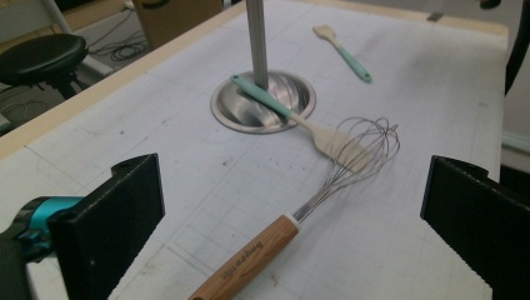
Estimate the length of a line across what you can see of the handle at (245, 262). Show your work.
Physical span ≈ 2.1 cm
Endpoints: (237, 254), (255, 274)
Apparent span = √((255 - 237)² + (274 - 254)²) = 27 px
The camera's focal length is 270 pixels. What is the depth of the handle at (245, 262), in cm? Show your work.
Depth = focal length × physical span / apparent span = 270 × 2.1 / 27 = 21.0 cm
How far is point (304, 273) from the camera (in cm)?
22.3
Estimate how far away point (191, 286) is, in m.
0.220
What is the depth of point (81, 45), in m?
1.001
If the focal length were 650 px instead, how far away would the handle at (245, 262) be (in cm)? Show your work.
Depth = focal length × physical span / apparent span = 650 × 2.1 / 27 = 50.6 cm
